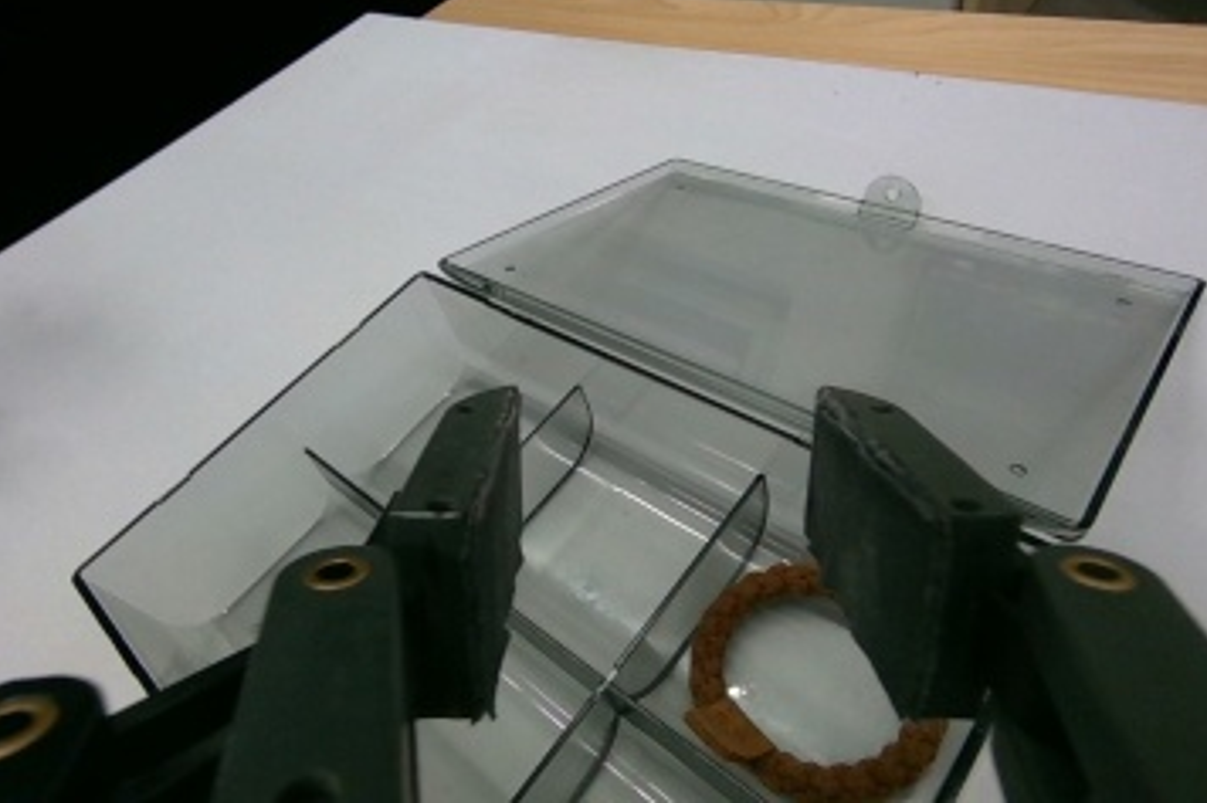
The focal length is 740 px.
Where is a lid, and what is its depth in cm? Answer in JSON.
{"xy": [764, 286], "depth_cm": 24.6}
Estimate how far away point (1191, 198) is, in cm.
22.5
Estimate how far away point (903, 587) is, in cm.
7.5
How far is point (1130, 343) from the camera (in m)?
0.196
